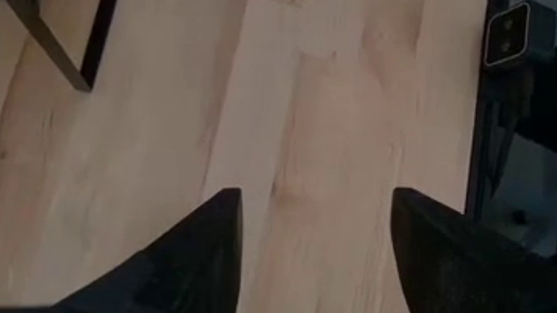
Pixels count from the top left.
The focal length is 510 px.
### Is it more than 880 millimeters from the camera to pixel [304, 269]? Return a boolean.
False

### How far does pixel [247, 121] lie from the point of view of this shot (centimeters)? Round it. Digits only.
36

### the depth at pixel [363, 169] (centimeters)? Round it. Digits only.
38

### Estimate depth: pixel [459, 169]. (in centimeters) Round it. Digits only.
40

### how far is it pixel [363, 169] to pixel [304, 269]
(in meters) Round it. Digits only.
0.09

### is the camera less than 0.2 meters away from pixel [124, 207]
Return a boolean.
False

